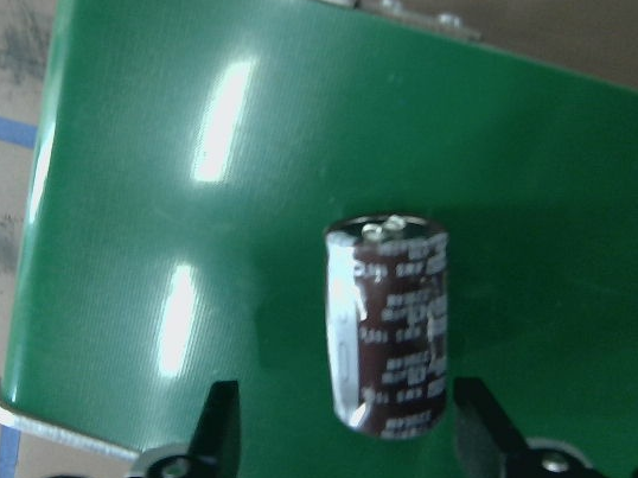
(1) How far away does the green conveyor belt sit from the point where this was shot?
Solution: 6.1 inches.
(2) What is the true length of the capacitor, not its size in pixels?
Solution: 2.2 inches.
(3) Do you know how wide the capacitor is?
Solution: 1.2 inches.
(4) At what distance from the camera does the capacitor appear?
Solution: 4.9 inches.
